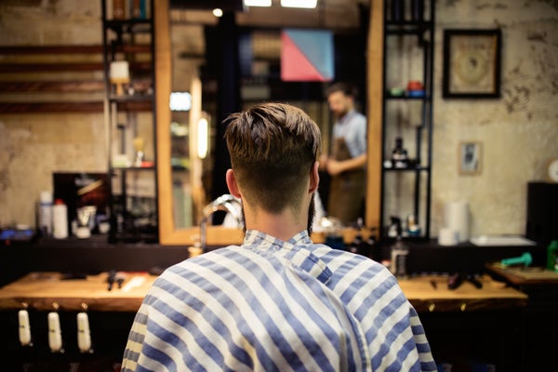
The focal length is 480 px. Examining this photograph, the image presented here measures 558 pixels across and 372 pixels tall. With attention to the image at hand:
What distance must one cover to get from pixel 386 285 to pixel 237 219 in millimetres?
1876

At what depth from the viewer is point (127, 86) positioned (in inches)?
123

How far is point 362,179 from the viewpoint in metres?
3.30

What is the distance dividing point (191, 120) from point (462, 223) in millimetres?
2002

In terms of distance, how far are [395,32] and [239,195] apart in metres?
2.45

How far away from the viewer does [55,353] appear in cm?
303

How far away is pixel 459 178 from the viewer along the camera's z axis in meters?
3.38

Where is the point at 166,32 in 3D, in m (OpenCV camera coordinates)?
(-0.73, -0.99, 3.10)

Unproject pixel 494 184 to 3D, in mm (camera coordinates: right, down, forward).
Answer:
(1519, -10, 3389)

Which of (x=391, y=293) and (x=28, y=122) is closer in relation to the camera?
(x=391, y=293)

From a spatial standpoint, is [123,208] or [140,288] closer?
[140,288]

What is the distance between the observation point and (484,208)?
3404 millimetres

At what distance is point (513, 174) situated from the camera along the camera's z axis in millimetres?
3383

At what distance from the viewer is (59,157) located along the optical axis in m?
3.33

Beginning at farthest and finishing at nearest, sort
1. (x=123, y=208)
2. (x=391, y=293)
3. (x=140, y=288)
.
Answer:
(x=123, y=208)
(x=140, y=288)
(x=391, y=293)

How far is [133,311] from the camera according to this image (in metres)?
2.62

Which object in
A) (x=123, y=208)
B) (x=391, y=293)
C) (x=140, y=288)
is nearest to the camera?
(x=391, y=293)

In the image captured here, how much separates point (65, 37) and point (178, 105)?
0.90 meters

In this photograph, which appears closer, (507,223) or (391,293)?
(391,293)

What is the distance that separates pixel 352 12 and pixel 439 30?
61 centimetres

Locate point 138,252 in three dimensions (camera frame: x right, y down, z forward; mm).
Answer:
(-924, 436, 3150)

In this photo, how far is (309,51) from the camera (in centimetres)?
347

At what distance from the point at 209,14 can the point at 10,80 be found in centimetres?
144
